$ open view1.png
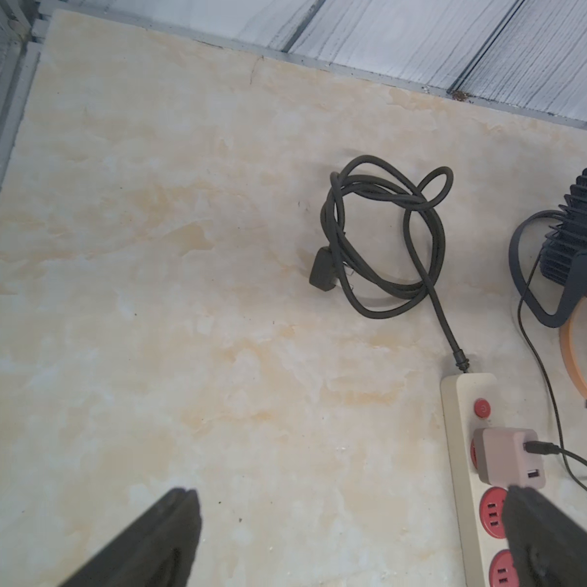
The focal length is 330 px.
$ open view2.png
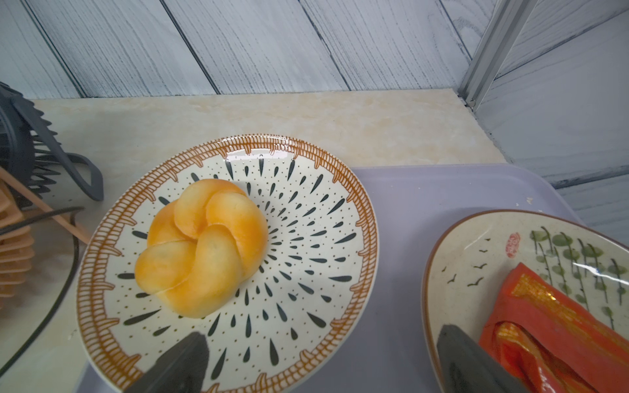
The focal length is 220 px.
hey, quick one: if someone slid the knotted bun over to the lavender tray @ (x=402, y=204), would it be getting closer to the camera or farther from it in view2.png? farther
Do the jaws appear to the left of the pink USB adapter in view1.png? yep
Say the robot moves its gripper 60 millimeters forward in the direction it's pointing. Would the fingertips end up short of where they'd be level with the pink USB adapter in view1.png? yep
